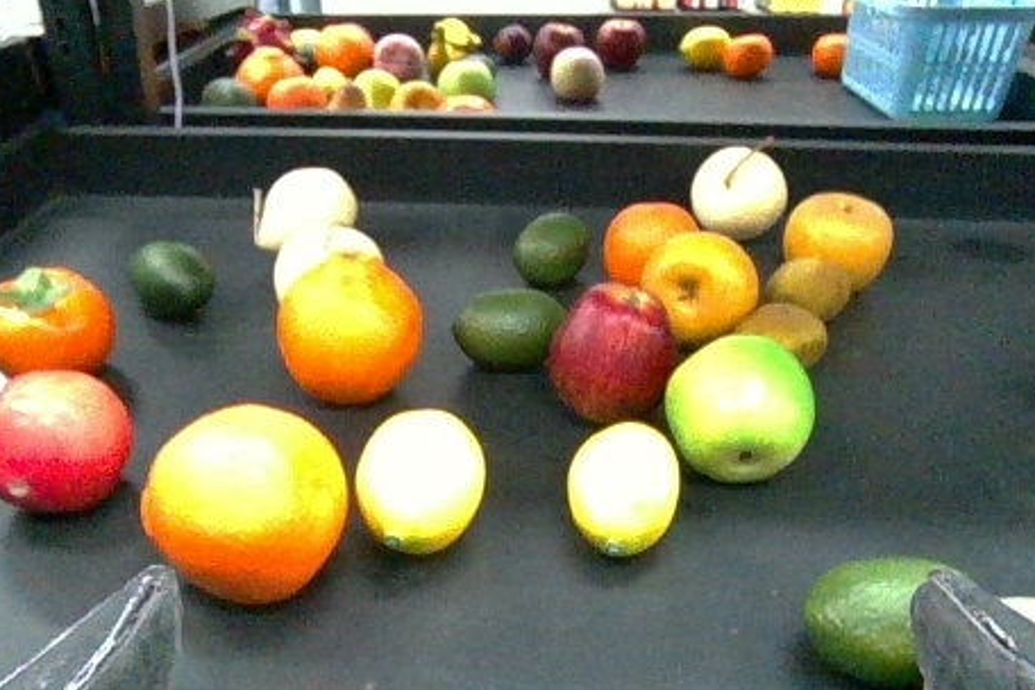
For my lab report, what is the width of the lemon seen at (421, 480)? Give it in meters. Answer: 0.071m
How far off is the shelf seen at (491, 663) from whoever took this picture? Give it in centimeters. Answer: 42.5cm
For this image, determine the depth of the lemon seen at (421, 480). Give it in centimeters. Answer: 47.1cm
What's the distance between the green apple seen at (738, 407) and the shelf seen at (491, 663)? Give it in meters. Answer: 0.211m
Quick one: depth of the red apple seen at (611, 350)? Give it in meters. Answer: 0.575m
